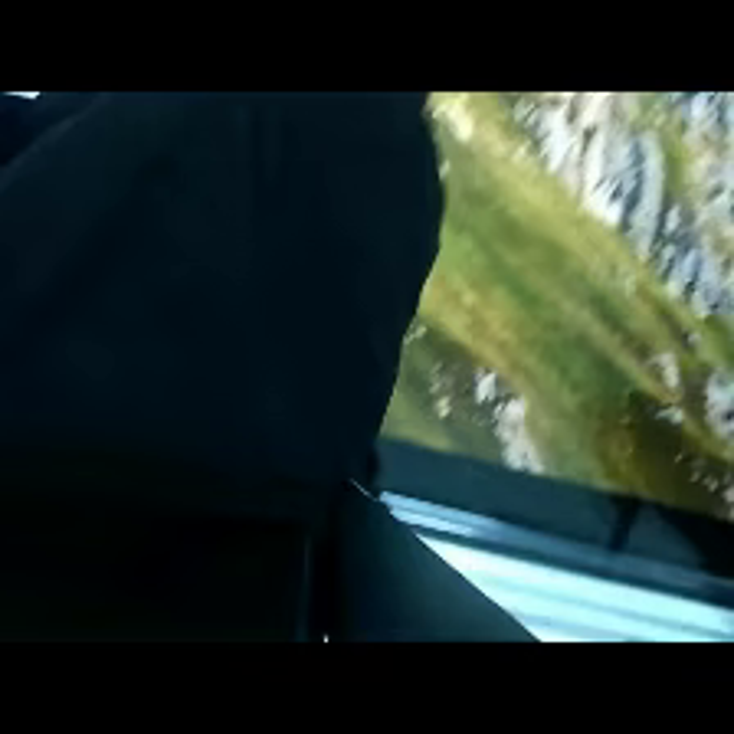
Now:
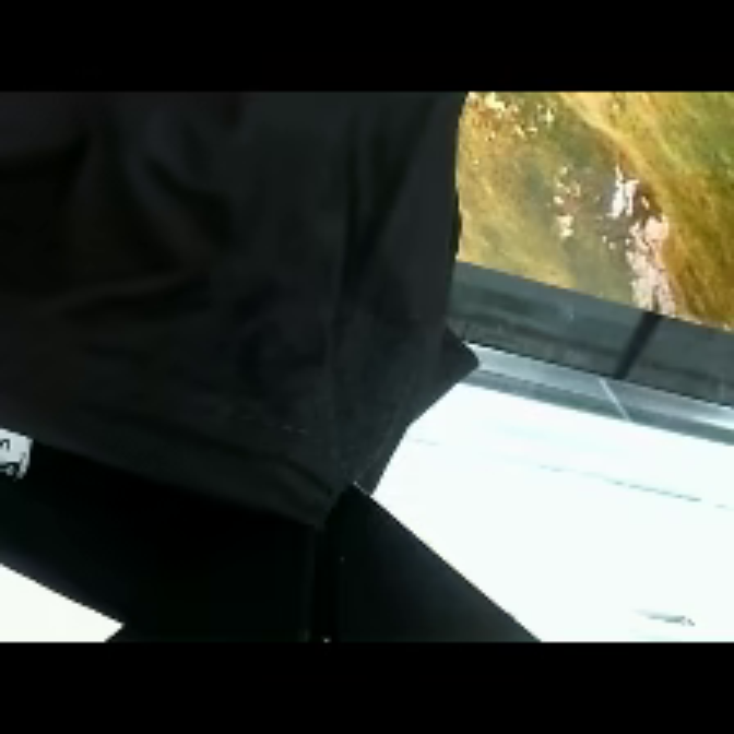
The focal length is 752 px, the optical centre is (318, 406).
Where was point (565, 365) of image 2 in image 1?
[476, 512]
